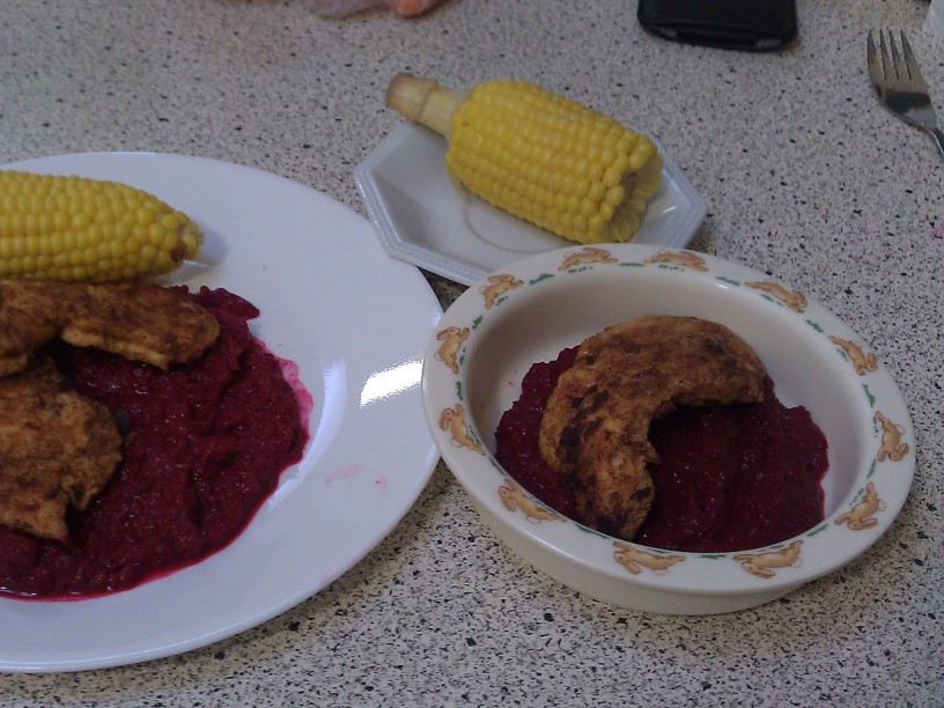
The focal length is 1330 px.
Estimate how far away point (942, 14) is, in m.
0.65
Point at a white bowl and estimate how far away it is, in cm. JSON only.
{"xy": [664, 287], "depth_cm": 46.5}
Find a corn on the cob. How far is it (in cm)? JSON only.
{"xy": [36, 230], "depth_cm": 48.7}
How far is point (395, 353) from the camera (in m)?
0.49
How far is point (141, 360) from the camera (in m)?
0.48
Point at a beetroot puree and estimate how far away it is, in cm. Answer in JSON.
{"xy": [148, 495], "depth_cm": 44.7}
